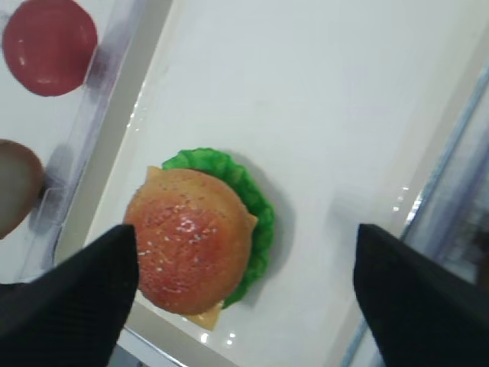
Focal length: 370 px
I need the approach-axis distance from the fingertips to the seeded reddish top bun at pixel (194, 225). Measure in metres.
Approximately 0.093m.
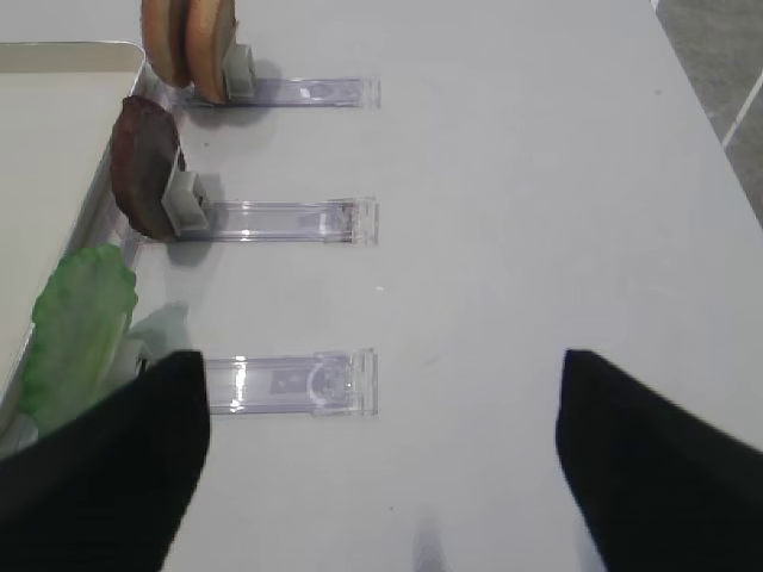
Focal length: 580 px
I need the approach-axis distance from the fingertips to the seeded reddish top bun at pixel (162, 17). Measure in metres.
Approximately 0.344m.
